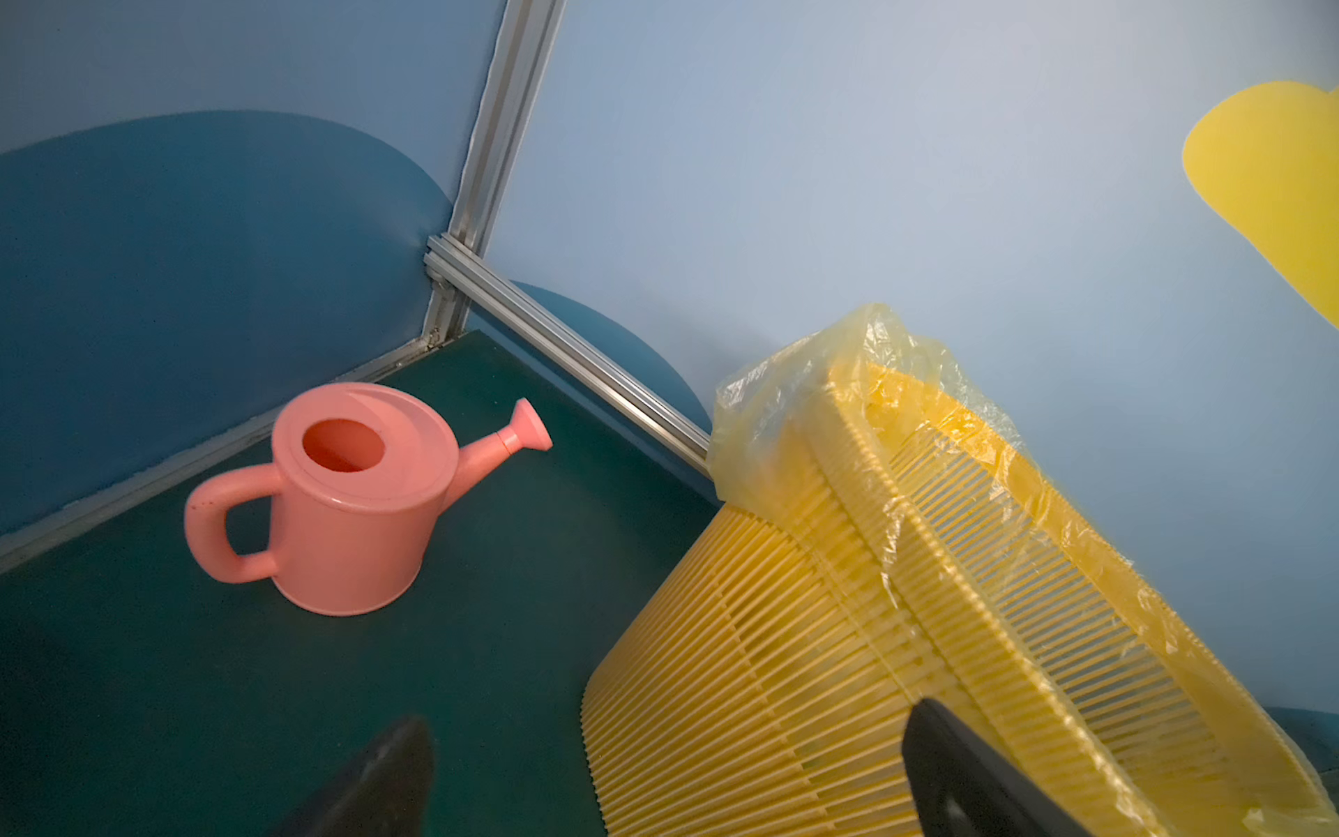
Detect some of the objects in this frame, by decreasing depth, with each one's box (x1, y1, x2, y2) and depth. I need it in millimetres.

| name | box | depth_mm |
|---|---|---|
| clear plastic bag | [709, 306, 1339, 835] | 292 |
| pink watering can | [185, 383, 552, 616] | 260 |
| yellow plastic trash basket | [582, 365, 1339, 837] | 207 |

